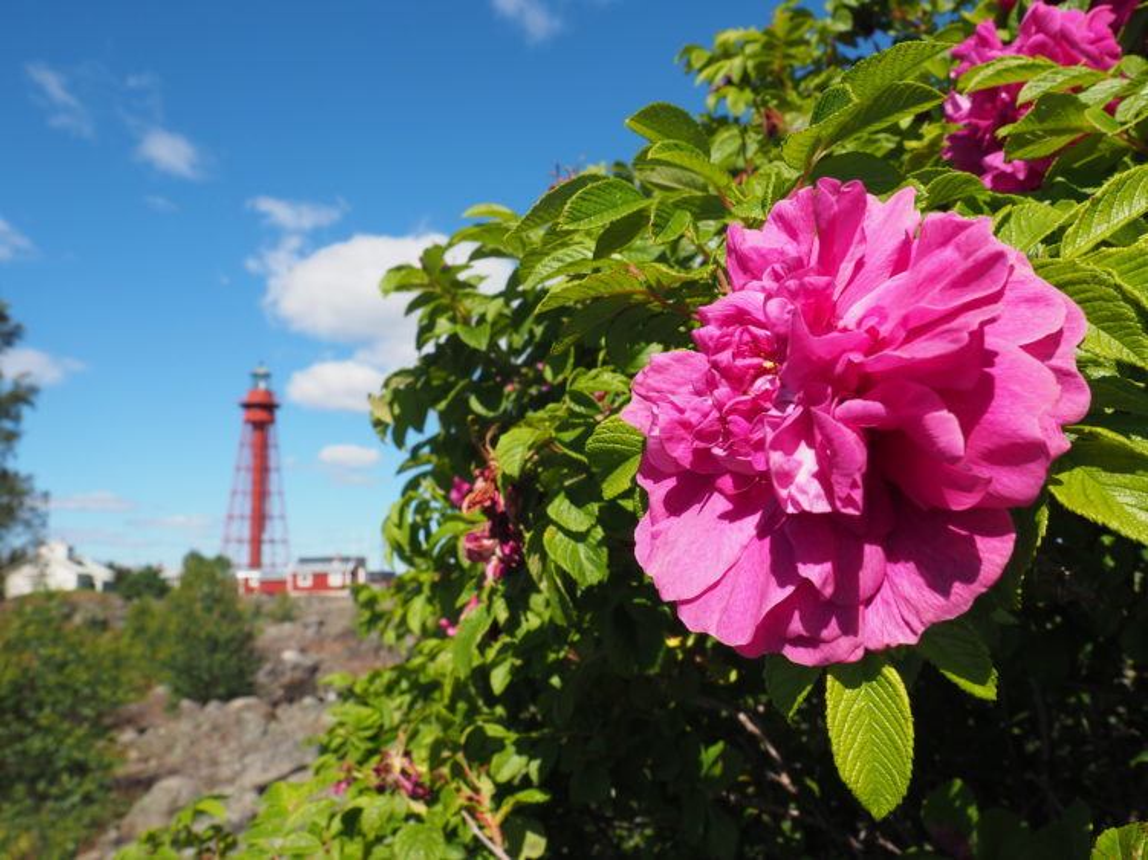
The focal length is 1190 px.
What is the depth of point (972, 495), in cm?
23.5
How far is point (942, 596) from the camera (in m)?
0.236
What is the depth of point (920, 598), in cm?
23.6
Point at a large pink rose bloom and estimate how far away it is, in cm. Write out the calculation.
Position in the image: (852, 426)
Opposite edges: (714, 633), (989, 225)
Apparent size = sqrt((989 - 714)^2 + (633 - 225)^2) = 492 px
Real size: about 9.8 cm
Distance = focal length * real size / apparent size = 1190 * 9.8 / 492 = 23.7 cm
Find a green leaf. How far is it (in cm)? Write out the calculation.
Position in the image: (870, 732)
Opposite edges: (858, 663), (884, 816)
Apparent size = sqrt((884 - 858)^2 + (816 - 663)^2) = 155 px
Real size: about 3.1 cm
Distance = focal length * real size / apparent size = 1190 * 3.1 / 155 = 23.8 cm
